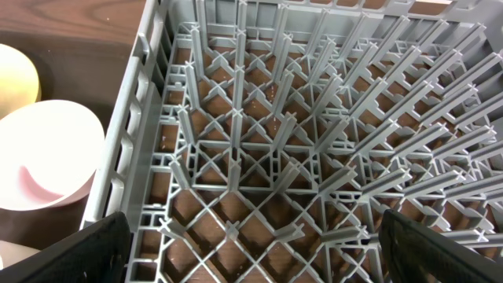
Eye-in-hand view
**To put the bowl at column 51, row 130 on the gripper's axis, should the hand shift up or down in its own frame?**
down

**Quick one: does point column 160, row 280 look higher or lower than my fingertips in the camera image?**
Lower

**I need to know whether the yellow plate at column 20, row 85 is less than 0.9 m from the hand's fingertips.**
Yes

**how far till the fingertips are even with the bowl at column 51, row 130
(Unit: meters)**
0.195

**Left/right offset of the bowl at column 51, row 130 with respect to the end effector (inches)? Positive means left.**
9.0

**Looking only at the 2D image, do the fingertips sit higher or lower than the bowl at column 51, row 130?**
Lower

